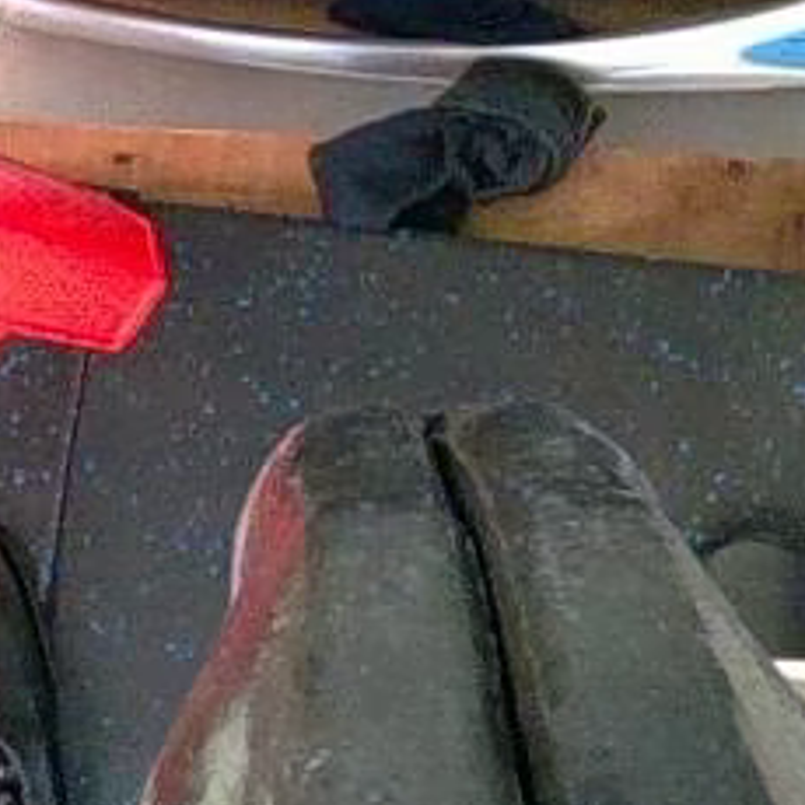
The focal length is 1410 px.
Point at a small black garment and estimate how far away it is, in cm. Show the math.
Pixel: (509, 131)
Opposite edges: (326, 218), (580, 91)
Size in the image = sqrt((580 - 326)**2 + (218 - 91)**2) = 284 px
Actual size ~ 13.5 cm
Distance = focal length * actual size / size in the image = 1410 * 13.5 / 284 = 67.0 cm
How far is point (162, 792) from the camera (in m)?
0.066
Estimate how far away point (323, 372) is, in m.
0.649
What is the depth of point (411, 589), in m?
0.068
